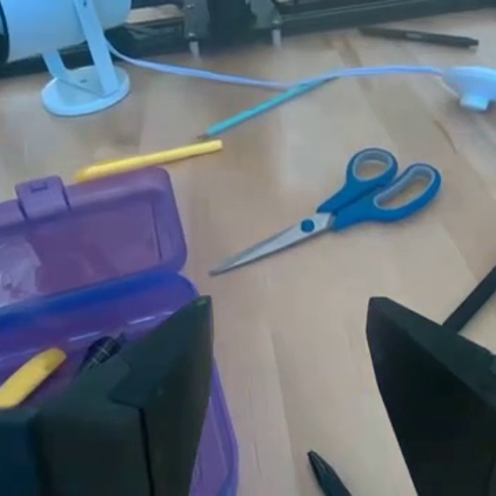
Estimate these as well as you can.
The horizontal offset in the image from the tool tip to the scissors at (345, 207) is 5.8 cm right.
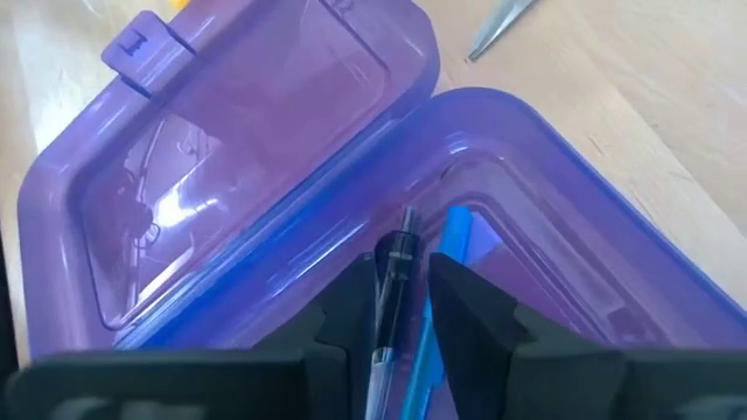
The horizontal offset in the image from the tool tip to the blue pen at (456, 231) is 1.9 cm right.
